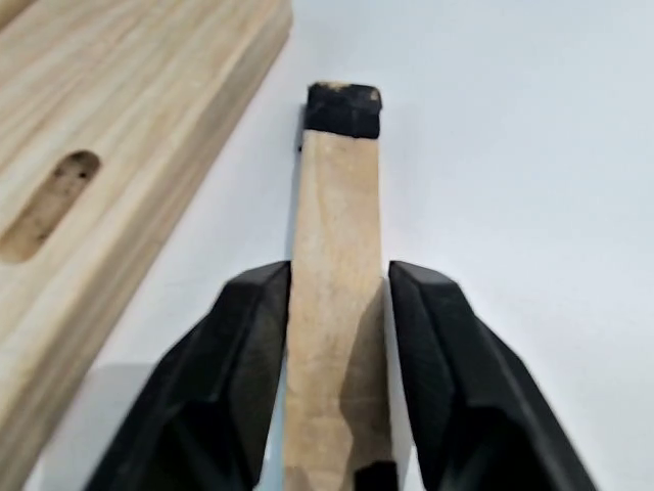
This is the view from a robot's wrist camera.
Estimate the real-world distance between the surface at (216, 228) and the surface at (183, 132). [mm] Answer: 31
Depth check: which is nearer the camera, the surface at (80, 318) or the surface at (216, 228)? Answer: surface at (80, 318)
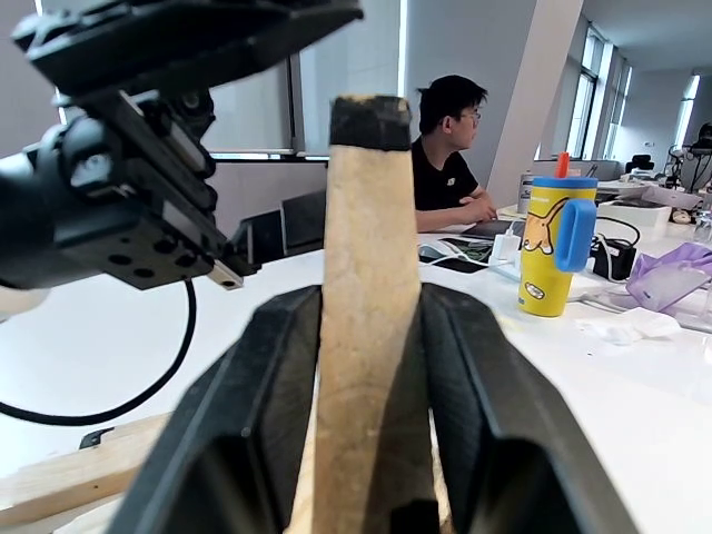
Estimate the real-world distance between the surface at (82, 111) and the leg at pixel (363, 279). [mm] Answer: 109
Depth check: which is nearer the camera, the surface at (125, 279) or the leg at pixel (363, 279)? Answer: leg at pixel (363, 279)
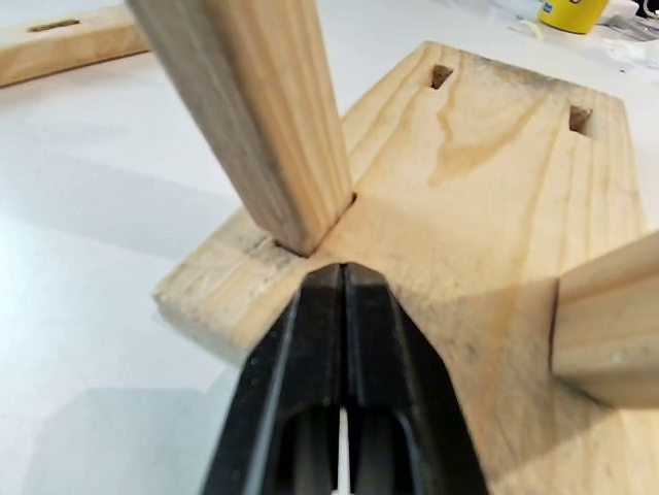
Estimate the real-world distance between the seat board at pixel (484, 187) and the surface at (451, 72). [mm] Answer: 103
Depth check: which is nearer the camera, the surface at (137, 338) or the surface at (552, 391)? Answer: surface at (552, 391)
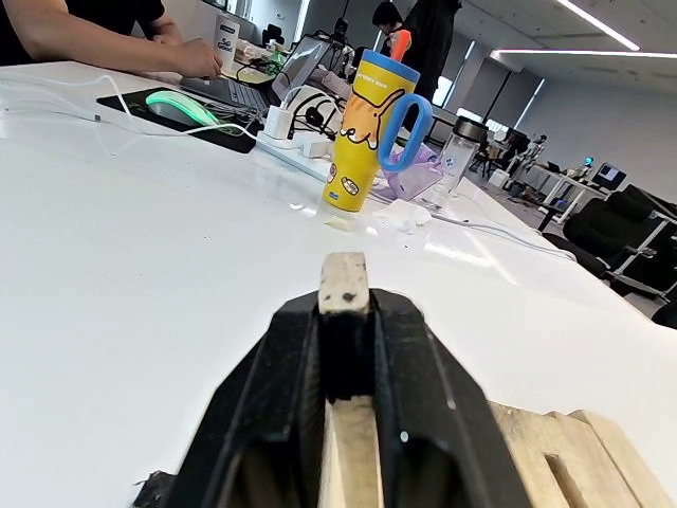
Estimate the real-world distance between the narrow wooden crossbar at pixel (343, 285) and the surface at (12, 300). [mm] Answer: 215
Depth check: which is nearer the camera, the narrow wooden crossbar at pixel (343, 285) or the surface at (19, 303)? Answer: narrow wooden crossbar at pixel (343, 285)
